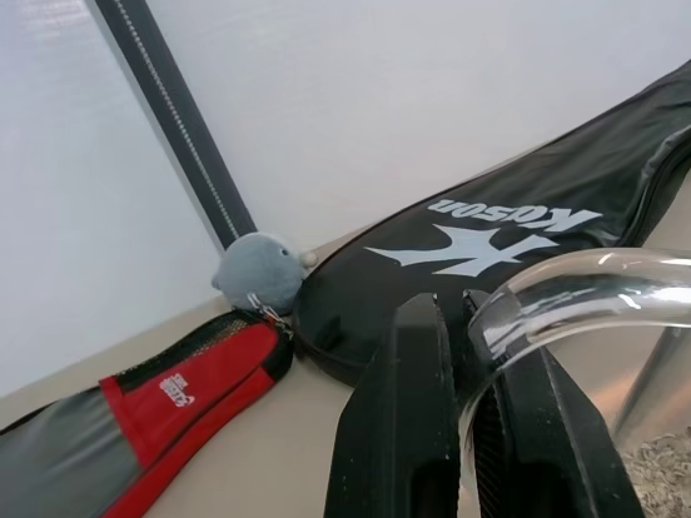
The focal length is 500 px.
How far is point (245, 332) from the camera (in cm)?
36.8
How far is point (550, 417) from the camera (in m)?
0.063
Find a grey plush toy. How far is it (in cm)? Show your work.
Location: (259, 273)
Endpoints: (245, 308), (275, 239)
Apparent size = √((275 − 245)² + (308 − 239)²) = 75 px
True size ≈ 6.0 cm
Distance = focal length × true size / apparent size = 500 × 6.0 / 75 = 40.0 cm
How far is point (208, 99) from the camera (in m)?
0.620
